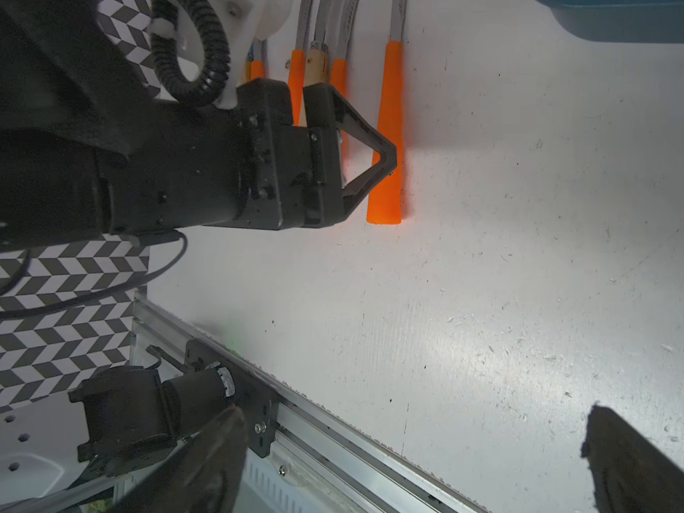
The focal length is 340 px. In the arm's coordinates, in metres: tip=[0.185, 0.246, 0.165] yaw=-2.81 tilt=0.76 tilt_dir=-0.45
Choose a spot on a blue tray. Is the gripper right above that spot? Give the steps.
Blue tray: pixel (678, 11)
Where the gripper would land: (529, 314)
Gap right in the image ≈ 0.072 m
Gap up in the image ≈ 0.135 m
Image right, in the arm's axes = (cos(yaw), sin(yaw)) = (cos(-2.81), sin(-2.81)) = (-0.946, -0.326)
Image up, in the arm's axes = (-sin(yaw), cos(yaw)) = (0.326, -0.946)
Move = gap right × image right + gap up × image up = 0.072 × (-0.946, -0.326) + 0.135 × (0.326, -0.946) = (-0.024, -0.151) m
New position = tip + move = (0.185, 0.246) + (-0.024, -0.151) = (0.161, 0.095) m
Length of the move = √((-0.024)² + (-0.151)²) = 0.153 m
Lined up (within 0.02 m)? 0.153 ≥ 0.02, so no
